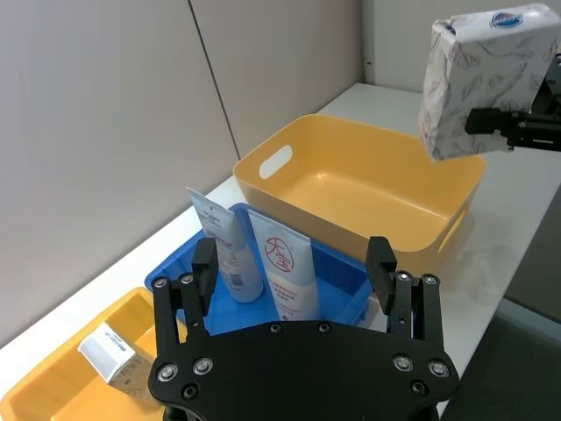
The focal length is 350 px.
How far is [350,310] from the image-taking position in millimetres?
366

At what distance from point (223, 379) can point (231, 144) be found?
0.633 m

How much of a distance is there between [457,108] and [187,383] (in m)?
0.250

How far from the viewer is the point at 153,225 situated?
2.007 ft

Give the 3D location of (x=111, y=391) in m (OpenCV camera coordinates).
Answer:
(-0.201, 0.216, 0.409)

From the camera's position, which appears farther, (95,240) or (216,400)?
(95,240)

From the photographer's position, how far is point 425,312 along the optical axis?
0.138 m

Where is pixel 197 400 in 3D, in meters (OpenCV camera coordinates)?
(-0.022, 0.052, 0.094)

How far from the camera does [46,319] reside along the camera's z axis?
502 mm

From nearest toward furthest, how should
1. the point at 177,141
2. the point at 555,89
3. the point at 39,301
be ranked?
the point at 555,89
the point at 39,301
the point at 177,141

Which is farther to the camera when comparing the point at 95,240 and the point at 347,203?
the point at 347,203

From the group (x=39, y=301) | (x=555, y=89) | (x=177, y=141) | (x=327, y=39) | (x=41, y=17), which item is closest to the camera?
(x=555, y=89)

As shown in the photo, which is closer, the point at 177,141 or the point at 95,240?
the point at 95,240

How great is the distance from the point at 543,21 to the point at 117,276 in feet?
1.912

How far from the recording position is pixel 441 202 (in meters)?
0.517

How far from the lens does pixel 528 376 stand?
969mm

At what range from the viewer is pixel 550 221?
0.833m

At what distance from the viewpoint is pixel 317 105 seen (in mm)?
862

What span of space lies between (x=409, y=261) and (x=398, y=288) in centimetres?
23.8

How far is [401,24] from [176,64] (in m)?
0.552

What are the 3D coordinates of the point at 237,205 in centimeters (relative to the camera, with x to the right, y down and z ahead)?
(-6.2, -0.8, 51.9)

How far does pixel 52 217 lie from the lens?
460 mm

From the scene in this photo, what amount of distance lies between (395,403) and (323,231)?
33.3 centimetres
